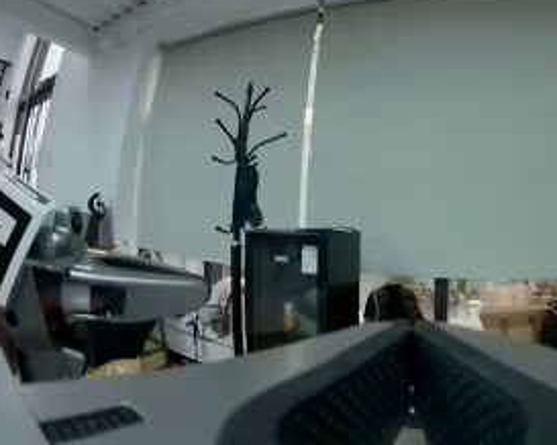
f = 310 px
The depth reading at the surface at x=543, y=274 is 118 cm.
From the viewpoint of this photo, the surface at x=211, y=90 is 252 cm away.
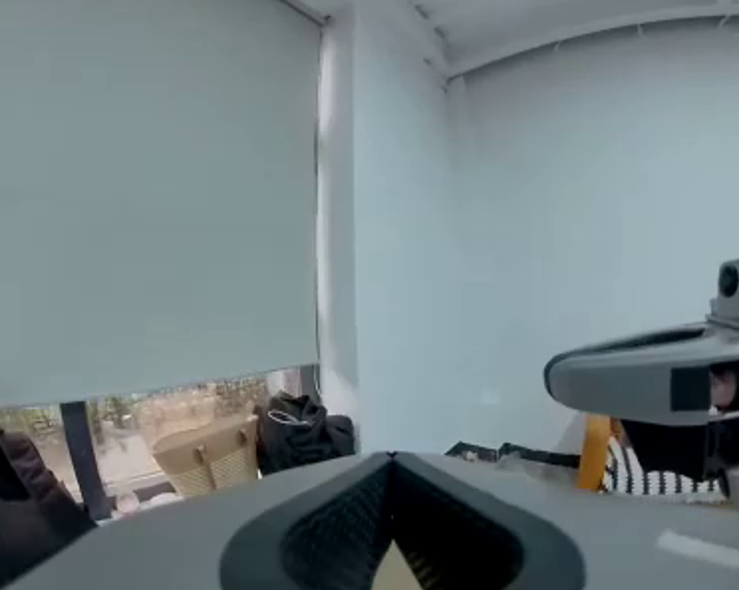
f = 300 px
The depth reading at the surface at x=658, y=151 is 120 cm.
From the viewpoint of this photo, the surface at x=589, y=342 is 148 cm away.
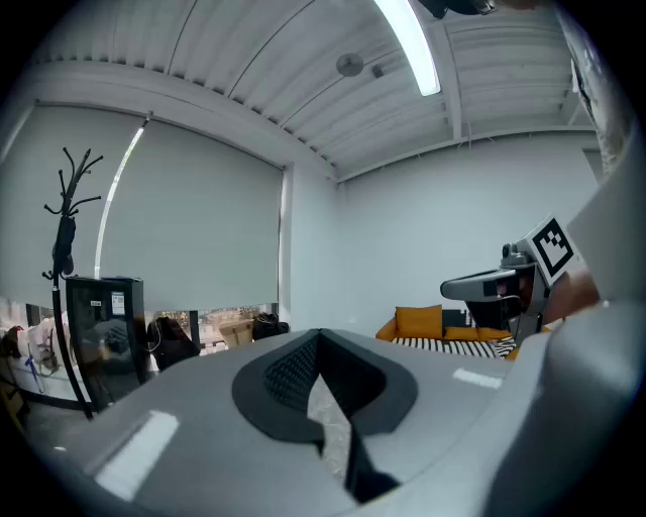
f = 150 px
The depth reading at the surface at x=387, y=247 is 207 cm.
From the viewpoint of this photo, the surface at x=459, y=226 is 148 cm away.
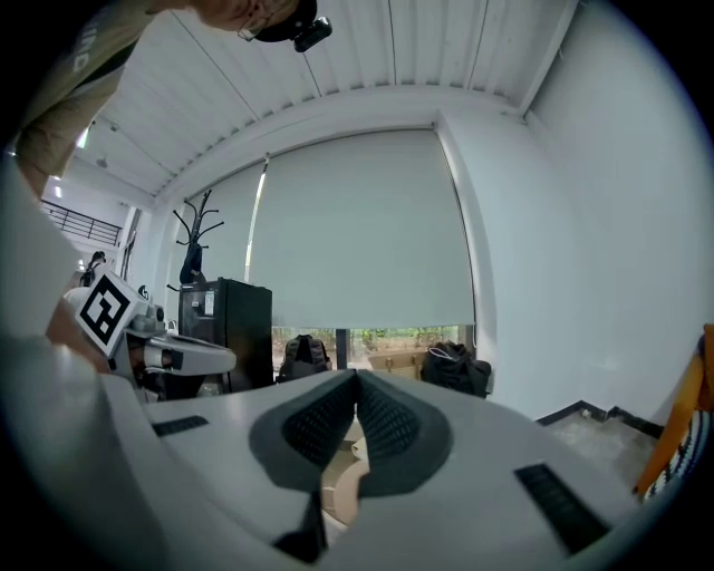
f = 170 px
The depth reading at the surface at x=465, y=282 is 102 cm.
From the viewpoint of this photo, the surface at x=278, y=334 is 126 cm away.
